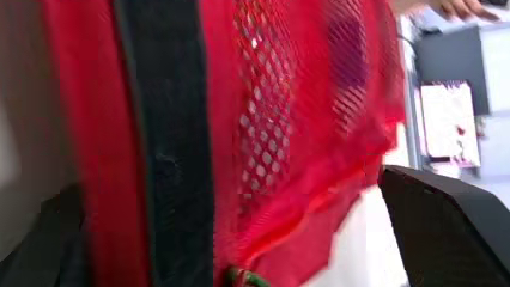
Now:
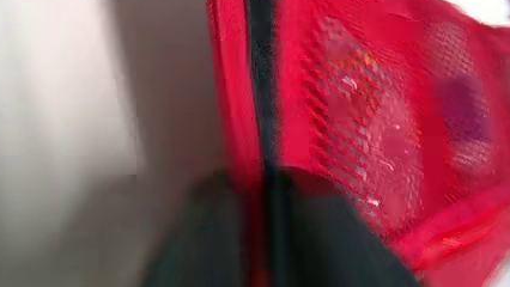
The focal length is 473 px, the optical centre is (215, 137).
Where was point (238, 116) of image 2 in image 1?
moved
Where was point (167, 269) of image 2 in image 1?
on the gripper
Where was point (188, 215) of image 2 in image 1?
on the gripper
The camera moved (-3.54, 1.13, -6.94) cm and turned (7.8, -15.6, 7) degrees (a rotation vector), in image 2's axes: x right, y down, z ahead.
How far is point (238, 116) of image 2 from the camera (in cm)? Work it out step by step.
Same point in image 1: it moved, so can't triangulate
Depth by eye ~ 9.4 cm
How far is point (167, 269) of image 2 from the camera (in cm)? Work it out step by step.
Same point in image 1: it moves with the camera, so can't triangulate
Depth by eye ~ 6.9 cm
